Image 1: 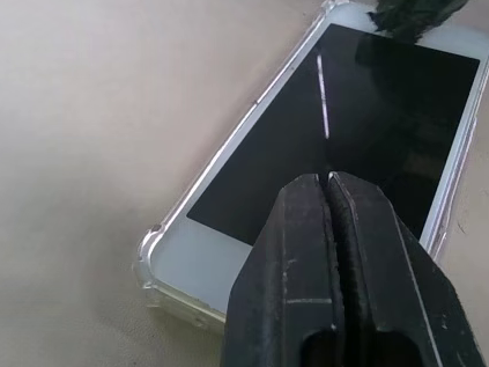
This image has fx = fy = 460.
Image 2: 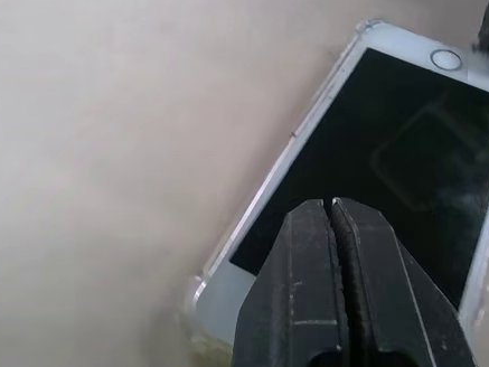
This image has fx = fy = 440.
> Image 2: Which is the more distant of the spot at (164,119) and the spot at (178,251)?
The spot at (164,119) lies farther out.
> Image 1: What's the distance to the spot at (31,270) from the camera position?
That's 116 mm.
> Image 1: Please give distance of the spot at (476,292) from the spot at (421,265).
Looks like 60 mm.
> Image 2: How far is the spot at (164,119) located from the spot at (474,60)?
Roughly 107 mm in a straight line.
